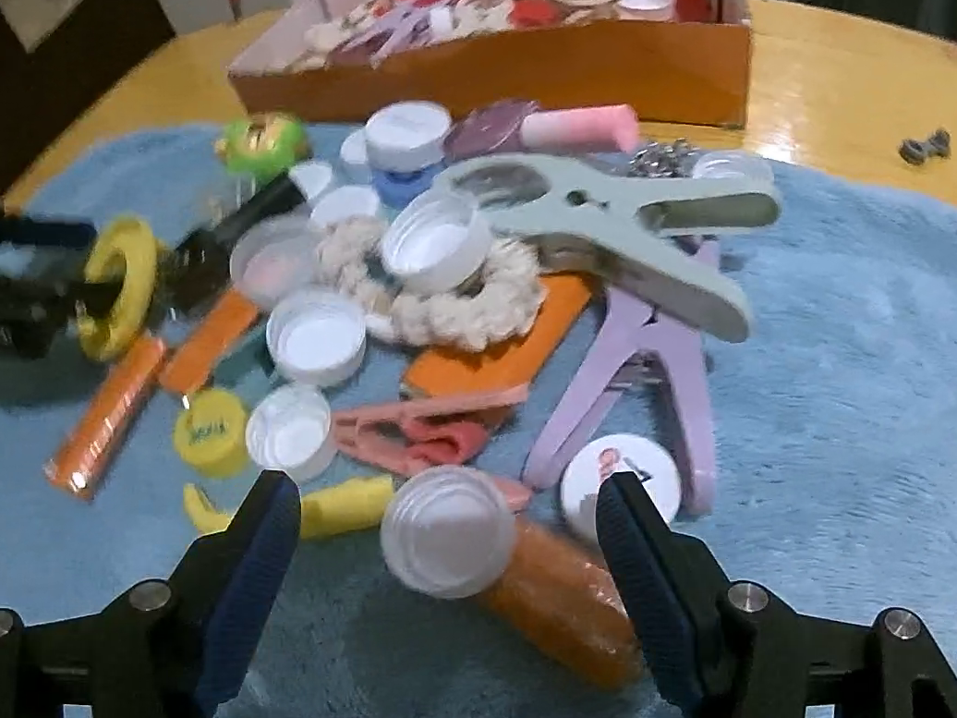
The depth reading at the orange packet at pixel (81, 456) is 0.183 meters.
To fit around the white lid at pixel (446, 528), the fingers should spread 0.030 meters.
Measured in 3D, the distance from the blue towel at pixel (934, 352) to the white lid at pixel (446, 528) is 0.166 meters.
